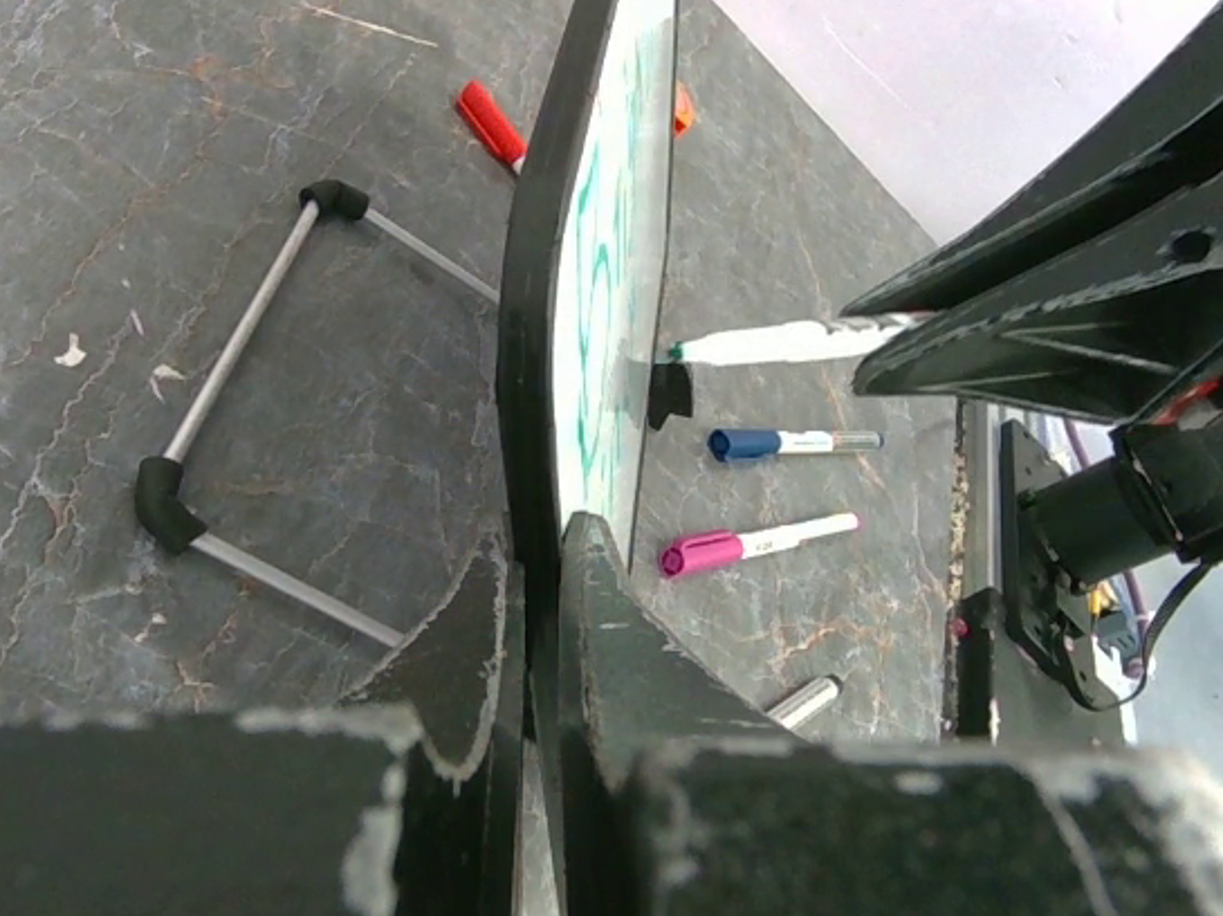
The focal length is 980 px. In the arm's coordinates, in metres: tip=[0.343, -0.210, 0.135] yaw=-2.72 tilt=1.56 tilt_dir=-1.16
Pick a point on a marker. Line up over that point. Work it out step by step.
Marker: at (714, 548)
Spot straight below the gripper: (246, 769)
Offset right in the image ≈ 0.162 m
Offset up in the image ≈ 0.115 m
Image right, in the arm's axes = (cos(yaw), sin(yaw)) = (cos(-2.72), sin(-2.72)) = (-0.912, -0.409)
Image up, in the arm's axes = (-sin(yaw), cos(yaw)) = (0.409, -0.912)
Move = offset right * image right + offset up * image up = 0.162 * (-0.912, -0.409) + 0.115 * (0.409, -0.912) = (-0.101, -0.171) m
Goal = tip + move = (0.343, -0.210) + (-0.101, -0.171) = (0.242, -0.381) m
Length of the move = sqrt((-0.101)^2 + (-0.171)^2) = 0.199 m
Lined up already (within 0.02 m)? 0.199 >= 0.02, so no
